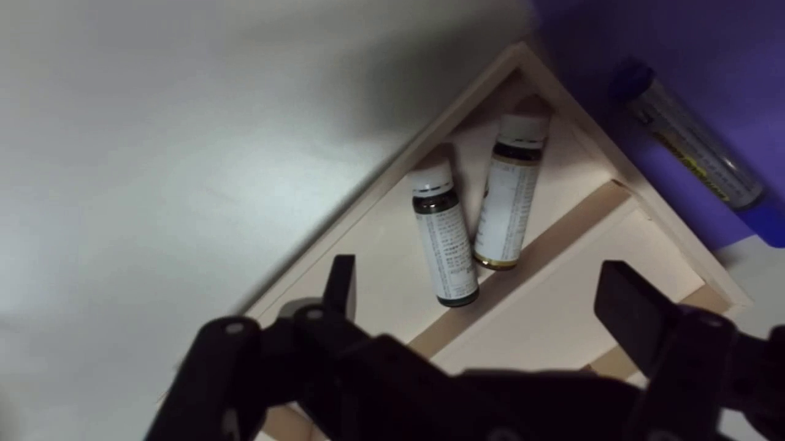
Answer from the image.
* **the white-labelled vial real width:** 0.9 inches.
* **the white-labelled vial range from camera:** 8.8 inches.
* **the white-labelled vial maximum length:** 2.9 inches.
